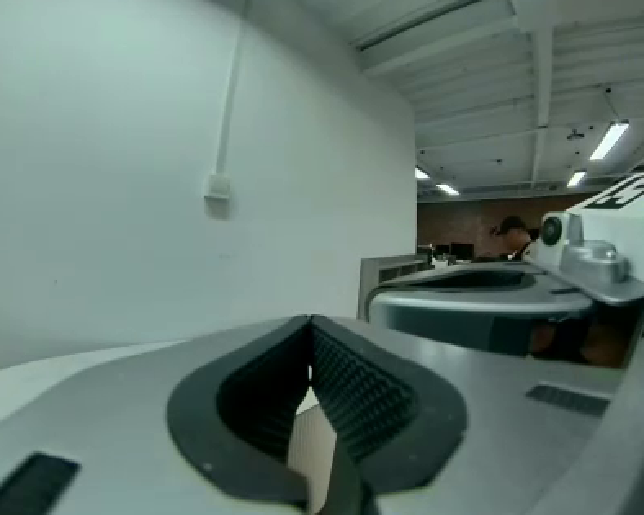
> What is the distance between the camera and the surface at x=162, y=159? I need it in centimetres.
Looks like 71.5 centimetres.
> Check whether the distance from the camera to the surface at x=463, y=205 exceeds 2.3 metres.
yes
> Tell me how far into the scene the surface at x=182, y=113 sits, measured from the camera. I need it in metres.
It's about 0.723 metres away.
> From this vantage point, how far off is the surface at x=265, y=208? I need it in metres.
1.065 metres from the camera.
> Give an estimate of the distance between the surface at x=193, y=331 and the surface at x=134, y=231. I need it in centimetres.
That's roughly 43.7 centimetres.
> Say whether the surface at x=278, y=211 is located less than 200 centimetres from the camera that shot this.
yes
